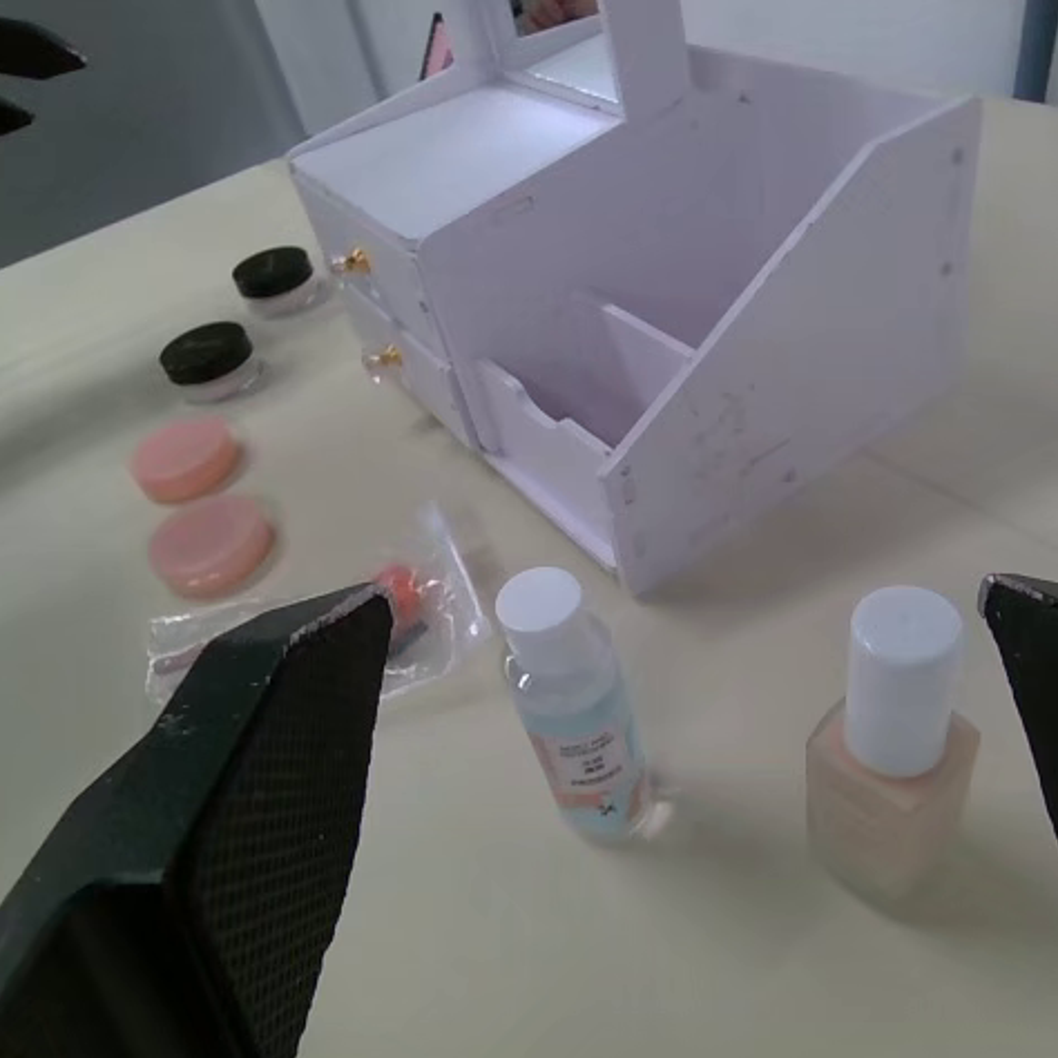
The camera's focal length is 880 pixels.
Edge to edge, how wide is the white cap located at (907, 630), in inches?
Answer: 0.9 inches
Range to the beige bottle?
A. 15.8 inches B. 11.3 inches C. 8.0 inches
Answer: C
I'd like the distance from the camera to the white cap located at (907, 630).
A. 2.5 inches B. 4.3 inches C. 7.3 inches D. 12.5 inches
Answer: C
